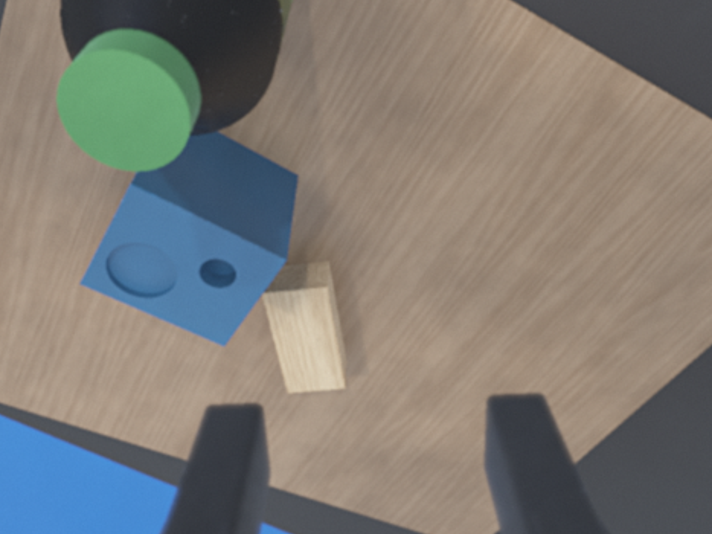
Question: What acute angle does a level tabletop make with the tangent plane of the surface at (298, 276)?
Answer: 90°

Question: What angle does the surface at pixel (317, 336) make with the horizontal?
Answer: 0°

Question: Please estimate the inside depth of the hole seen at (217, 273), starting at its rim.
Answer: 1 cm

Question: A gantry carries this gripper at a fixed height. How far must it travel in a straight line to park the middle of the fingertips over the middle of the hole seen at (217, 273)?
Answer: 12 cm

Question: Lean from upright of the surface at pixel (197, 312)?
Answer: 90°

